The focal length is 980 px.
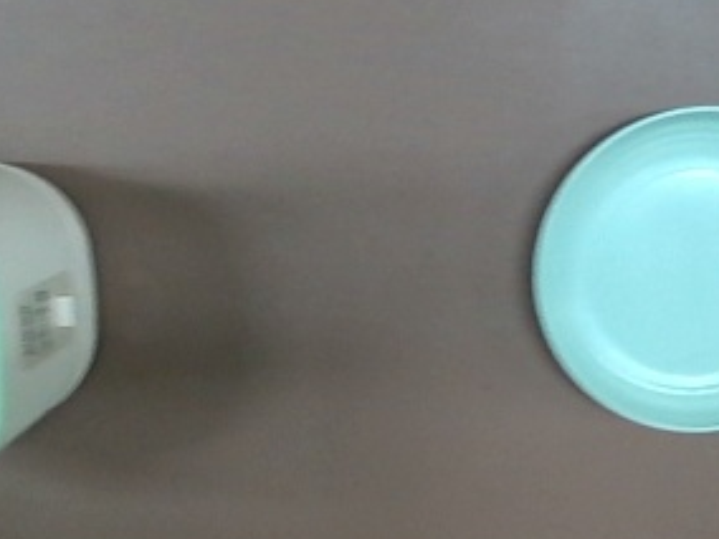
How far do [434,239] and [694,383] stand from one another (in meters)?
0.187

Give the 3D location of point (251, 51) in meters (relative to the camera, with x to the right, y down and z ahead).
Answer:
(-0.063, -0.132, 0.605)

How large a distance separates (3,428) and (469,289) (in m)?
0.274

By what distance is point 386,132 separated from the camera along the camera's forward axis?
601 millimetres

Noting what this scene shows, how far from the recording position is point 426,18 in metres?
0.585

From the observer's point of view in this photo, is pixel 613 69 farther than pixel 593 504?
No

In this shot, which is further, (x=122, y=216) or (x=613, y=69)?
(x=122, y=216)

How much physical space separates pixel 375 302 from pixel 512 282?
0.287 feet

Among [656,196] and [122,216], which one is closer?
[656,196]

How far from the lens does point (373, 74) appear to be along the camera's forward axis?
59.6 cm

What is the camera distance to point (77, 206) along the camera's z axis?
640 mm

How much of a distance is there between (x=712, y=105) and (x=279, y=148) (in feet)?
0.868

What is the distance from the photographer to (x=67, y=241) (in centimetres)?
59.3

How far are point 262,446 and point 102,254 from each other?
0.160 m

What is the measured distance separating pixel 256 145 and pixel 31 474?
0.895ft

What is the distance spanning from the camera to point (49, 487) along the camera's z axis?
0.680 m

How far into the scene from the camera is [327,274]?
0.624 m

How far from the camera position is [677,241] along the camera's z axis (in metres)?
0.577

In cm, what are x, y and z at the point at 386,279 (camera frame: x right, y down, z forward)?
(1.8, 0.6, 61.8)

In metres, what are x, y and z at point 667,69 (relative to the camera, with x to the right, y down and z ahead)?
(0.184, -0.120, 0.568)

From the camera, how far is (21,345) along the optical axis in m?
0.518
